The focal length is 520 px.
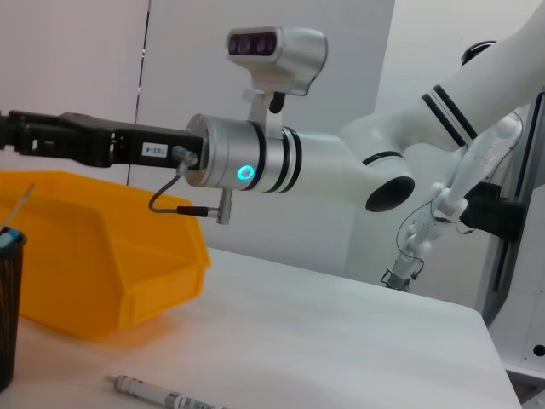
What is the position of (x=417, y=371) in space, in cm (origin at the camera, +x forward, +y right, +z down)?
(50.6, 14.6, 15.9)

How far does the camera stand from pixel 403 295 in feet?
2.530

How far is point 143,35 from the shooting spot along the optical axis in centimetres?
88.7

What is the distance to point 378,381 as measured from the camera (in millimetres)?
471

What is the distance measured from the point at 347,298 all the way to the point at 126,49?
0.524 m

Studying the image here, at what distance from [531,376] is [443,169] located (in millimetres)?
1041

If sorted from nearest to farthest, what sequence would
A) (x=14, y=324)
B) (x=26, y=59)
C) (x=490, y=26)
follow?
(x=14, y=324) < (x=26, y=59) < (x=490, y=26)

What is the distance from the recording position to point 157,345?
47.1cm

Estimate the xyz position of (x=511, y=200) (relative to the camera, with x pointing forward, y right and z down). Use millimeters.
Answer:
(1993, 929, -23)

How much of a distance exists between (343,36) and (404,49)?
179.7 cm

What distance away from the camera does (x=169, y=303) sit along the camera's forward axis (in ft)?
1.583

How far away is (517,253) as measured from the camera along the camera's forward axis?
1.936 meters

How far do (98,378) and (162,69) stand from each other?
24.30 inches

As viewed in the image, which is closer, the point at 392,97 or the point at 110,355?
the point at 110,355

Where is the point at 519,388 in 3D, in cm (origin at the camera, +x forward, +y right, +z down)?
(191.8, 92.6, 66.5)

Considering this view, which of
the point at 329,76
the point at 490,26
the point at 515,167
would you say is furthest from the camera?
the point at 490,26

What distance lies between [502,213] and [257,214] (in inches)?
54.88

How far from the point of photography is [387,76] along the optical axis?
2506 mm

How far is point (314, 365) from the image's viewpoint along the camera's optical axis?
18.99 inches

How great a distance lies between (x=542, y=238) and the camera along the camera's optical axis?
6.188 ft

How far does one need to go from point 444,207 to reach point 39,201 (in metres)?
1.666

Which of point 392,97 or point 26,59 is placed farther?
point 392,97
